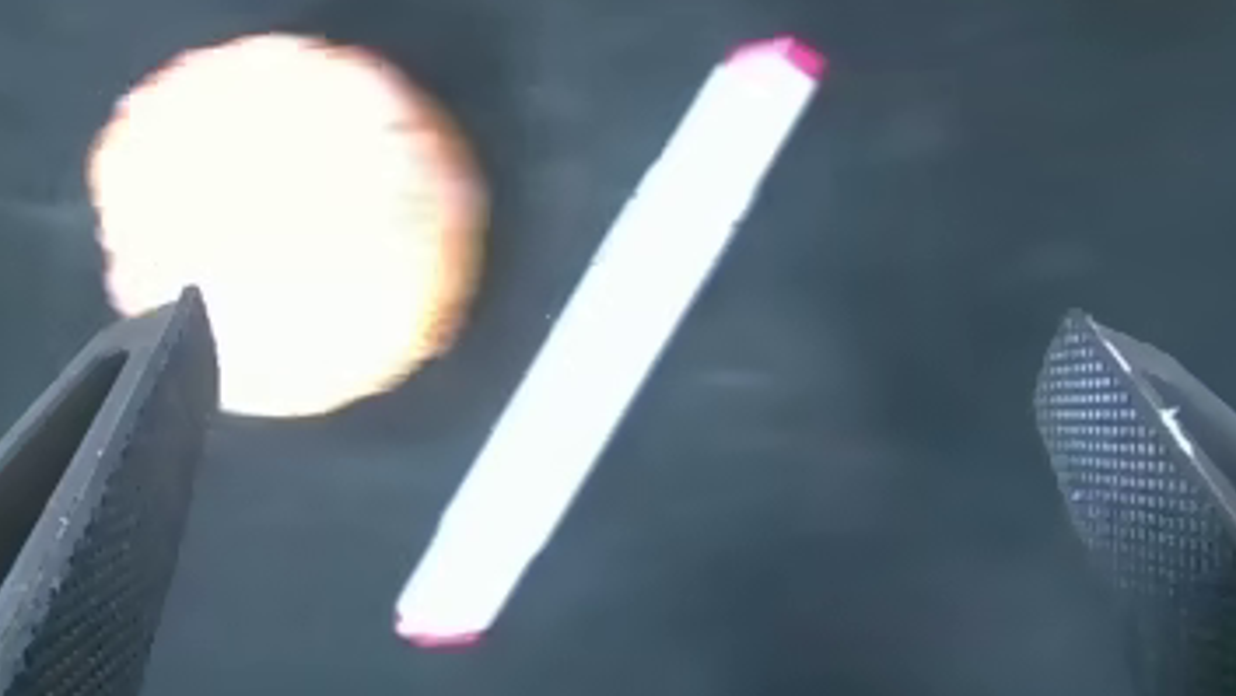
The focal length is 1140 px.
Question: So how far is the marker at 603,337 from the puff at 288,215? Round it.
Answer: Roughly 7cm.

Question: Find the distance between the puff at 288,215 and the camera. Round it.
Answer: 23cm from the camera.

Question: Sanity check: how long is the marker at 603,337 really? Round it.
Answer: I'd guess 17cm.

